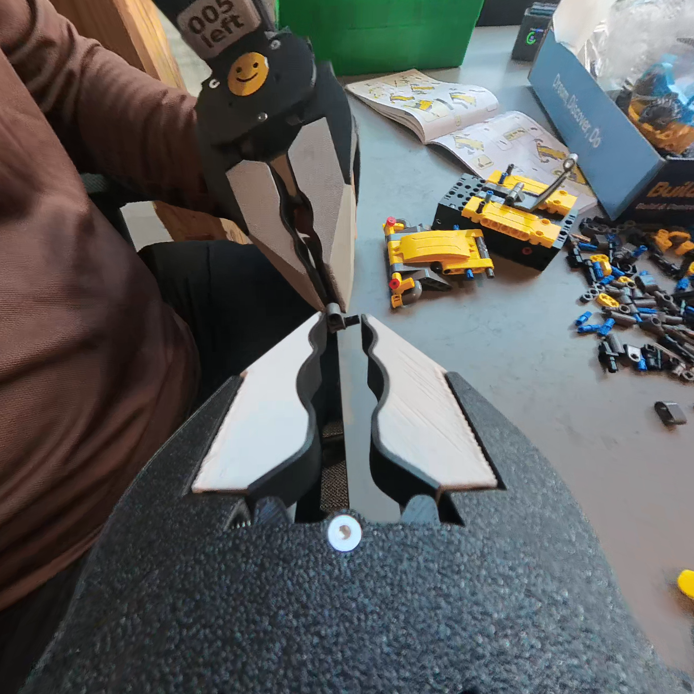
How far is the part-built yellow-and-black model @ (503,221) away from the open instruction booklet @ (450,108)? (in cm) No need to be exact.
23cm.
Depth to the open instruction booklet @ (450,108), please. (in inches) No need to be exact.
14in.
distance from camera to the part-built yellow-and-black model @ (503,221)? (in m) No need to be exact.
0.23m.
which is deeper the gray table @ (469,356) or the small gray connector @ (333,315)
The gray table.
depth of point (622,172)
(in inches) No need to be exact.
10in.
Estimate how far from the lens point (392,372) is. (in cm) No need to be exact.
10cm.
